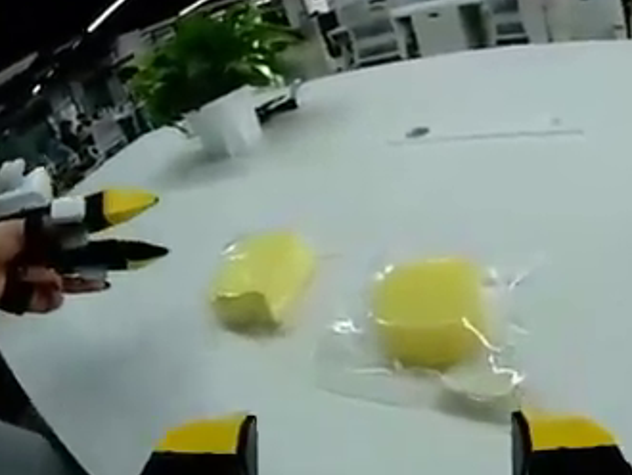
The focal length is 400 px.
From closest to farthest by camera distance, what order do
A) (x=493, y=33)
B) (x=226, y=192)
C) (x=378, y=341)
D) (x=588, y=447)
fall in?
(x=588, y=447)
(x=378, y=341)
(x=226, y=192)
(x=493, y=33)

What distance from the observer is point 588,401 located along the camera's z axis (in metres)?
0.185

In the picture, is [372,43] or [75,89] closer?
[372,43]

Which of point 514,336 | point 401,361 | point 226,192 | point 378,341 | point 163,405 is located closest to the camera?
point 514,336

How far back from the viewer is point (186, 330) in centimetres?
40.6

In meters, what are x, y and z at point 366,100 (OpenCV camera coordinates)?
(0.107, -0.307, 0.864)

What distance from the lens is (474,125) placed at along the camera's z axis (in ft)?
1.821

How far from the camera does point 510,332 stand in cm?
25.0

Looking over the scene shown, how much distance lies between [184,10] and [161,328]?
612.9cm

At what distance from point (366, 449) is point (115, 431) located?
0.246 meters

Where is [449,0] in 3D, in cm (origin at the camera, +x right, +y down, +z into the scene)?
(96.2, -185.7, 263.5)

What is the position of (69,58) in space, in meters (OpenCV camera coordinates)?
(-3.760, -2.578, 4.758)

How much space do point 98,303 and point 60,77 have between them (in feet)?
19.514

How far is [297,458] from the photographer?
0.239 metres

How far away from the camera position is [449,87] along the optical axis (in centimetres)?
75.6

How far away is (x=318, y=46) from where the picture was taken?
4664mm

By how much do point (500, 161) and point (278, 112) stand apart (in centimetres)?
71.9

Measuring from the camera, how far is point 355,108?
0.841m

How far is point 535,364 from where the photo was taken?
22.4 cm

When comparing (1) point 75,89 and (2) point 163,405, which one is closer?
(2) point 163,405

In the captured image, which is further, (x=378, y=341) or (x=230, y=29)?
(x=230, y=29)

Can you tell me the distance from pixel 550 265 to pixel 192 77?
0.714 metres

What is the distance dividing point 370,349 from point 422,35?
3.166m
